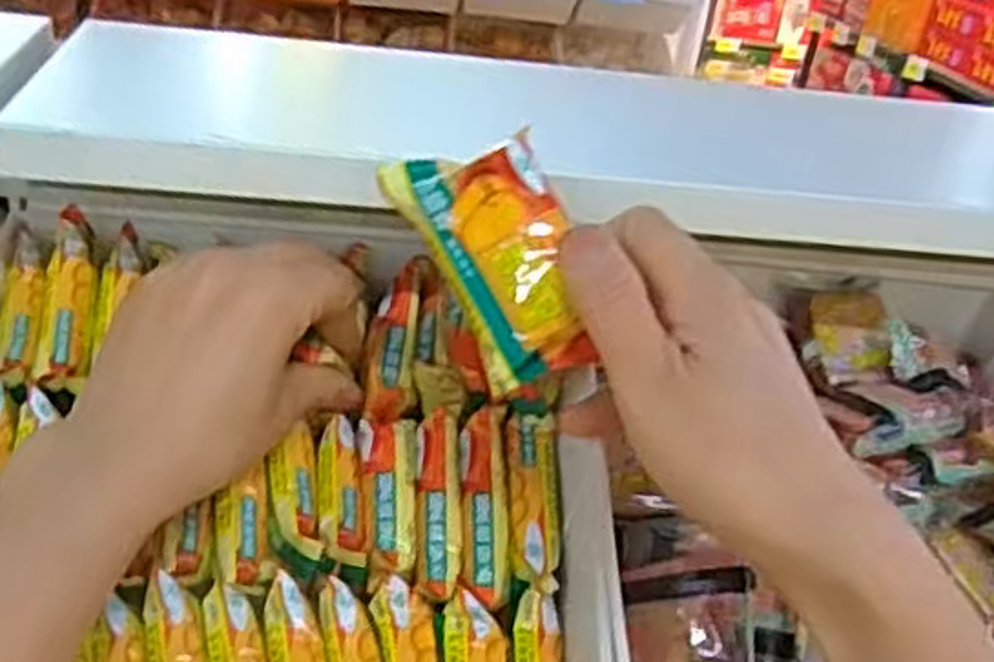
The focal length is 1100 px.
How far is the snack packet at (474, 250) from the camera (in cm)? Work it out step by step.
Edge pixels: (421, 157), (537, 385)
Real size ≈ 8.1 cm
Size in the image = sqrt((537 - 421)^2 + (385 - 157)^2) = 256 px
Distance = focal length * real size / size in the image = 1100 * 8.1 / 256 = 34.8 cm
